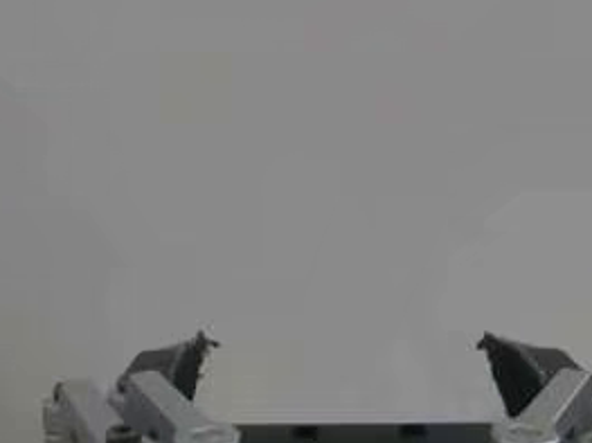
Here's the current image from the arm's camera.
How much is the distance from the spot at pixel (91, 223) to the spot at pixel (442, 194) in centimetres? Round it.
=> approximately 31cm
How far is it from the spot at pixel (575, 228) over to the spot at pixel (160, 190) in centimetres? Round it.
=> approximately 37cm
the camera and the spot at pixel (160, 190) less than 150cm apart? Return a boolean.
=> true
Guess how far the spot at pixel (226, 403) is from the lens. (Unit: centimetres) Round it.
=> approximately 70cm
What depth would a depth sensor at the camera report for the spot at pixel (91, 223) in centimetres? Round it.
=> approximately 66cm
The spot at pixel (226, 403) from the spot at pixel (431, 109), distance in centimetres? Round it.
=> approximately 33cm
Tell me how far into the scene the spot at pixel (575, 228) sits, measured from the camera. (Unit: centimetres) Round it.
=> approximately 65cm
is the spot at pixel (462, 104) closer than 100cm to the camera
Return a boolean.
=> true
